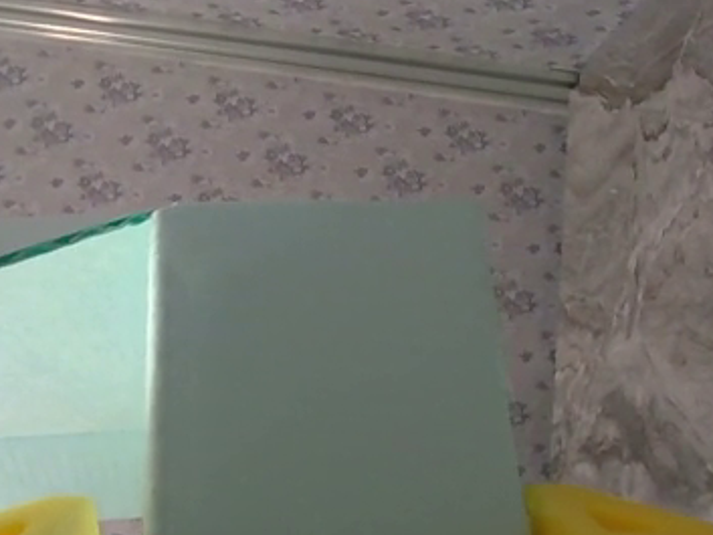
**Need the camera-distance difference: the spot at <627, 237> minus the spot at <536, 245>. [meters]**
-0.209

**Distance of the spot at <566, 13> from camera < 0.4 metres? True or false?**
false

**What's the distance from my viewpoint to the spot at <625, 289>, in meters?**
0.649

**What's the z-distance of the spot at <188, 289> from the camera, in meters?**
0.089

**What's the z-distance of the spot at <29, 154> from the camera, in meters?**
0.825

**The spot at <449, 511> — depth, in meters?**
0.083

